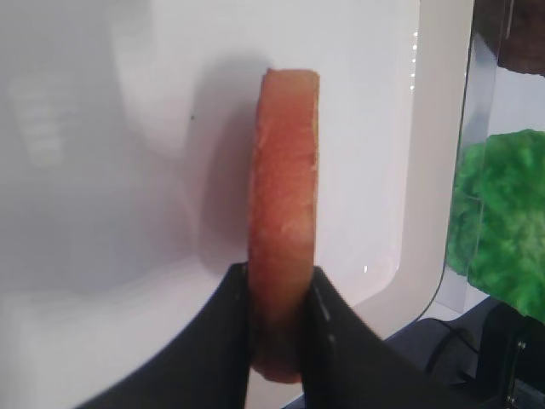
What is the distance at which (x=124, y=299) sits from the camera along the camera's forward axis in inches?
6.18

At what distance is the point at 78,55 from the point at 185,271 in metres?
0.088

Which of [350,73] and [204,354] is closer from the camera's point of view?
[204,354]

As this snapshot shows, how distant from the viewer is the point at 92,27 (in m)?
0.126

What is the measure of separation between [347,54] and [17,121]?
129 mm

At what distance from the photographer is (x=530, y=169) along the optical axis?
0.230 metres

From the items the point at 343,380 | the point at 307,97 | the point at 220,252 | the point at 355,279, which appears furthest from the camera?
the point at 355,279

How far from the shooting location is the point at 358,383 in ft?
0.210

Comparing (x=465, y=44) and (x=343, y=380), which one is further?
(x=465, y=44)

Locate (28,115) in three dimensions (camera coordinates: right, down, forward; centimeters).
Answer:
(-7.1, -2.0, 12.3)

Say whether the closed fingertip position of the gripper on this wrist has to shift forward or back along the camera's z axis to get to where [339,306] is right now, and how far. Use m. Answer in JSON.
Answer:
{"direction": "back", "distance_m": 0.029}

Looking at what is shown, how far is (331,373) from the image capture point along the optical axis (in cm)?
6.7

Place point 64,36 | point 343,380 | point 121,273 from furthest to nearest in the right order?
1. point 121,273
2. point 64,36
3. point 343,380

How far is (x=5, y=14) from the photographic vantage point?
113 millimetres

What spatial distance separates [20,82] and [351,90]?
0.130 m

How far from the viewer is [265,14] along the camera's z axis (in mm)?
156

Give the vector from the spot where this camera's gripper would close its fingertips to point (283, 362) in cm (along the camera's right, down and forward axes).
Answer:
(0.1, 1.4, -2.2)

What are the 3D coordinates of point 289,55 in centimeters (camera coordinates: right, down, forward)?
(0.6, -5.2, 16.7)

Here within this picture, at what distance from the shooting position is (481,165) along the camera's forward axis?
24.8 cm

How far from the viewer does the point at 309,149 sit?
94mm

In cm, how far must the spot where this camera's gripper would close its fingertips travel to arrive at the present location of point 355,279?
12.5

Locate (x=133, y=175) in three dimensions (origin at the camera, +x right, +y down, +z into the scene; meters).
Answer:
(-0.049, -0.003, 0.145)

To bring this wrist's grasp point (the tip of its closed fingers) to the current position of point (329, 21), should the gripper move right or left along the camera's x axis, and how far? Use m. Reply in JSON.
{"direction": "right", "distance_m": 0.022}

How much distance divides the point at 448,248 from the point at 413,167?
63 mm

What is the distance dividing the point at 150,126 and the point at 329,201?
0.097m

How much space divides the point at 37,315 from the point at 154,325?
0.043 meters
